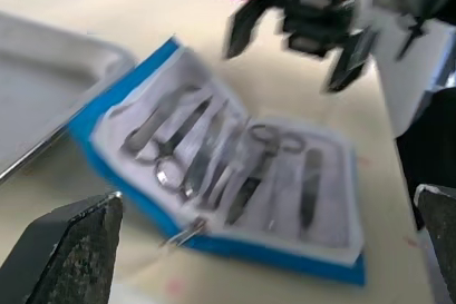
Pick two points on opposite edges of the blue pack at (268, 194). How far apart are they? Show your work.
Actual size ≈ 16.9 cm
Endpoints: (98, 97), (361, 248)
Size in the image = √((361 - 98)² + (248 - 97)²) = 303 px
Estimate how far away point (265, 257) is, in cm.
22.7
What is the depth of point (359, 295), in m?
0.226
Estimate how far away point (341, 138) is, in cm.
37.4
